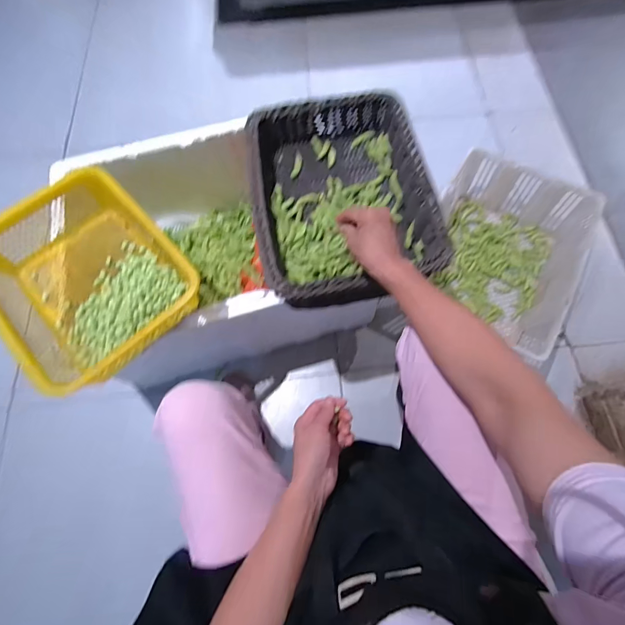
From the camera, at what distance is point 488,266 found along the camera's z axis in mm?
961

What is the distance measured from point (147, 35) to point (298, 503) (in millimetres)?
1678

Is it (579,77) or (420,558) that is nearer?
(420,558)

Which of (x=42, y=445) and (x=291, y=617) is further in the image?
(x=42, y=445)

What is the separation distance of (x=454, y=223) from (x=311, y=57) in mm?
851

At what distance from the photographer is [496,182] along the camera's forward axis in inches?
37.95

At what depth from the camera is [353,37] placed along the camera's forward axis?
1.359m

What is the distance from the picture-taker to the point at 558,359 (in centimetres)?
87.3

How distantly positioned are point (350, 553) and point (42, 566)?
0.935 metres

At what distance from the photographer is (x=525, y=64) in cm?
118.9

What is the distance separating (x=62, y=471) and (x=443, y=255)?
1045mm

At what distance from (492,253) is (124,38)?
1490 millimetres

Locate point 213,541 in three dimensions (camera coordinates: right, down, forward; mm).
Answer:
(-109, 256, 429)

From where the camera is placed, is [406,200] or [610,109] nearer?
[406,200]

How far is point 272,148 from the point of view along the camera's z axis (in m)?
0.737

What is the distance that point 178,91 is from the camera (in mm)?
1382

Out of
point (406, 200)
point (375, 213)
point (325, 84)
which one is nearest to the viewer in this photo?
point (375, 213)

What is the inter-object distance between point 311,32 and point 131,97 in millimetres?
698

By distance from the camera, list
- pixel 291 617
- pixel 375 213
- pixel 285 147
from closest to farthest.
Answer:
pixel 291 617 < pixel 375 213 < pixel 285 147

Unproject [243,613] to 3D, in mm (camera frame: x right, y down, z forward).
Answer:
(-66, 298, 378)

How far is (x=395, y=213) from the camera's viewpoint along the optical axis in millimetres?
679

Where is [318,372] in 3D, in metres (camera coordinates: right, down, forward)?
(0.021, 0.150, 0.929)

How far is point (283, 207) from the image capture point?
69.9 centimetres
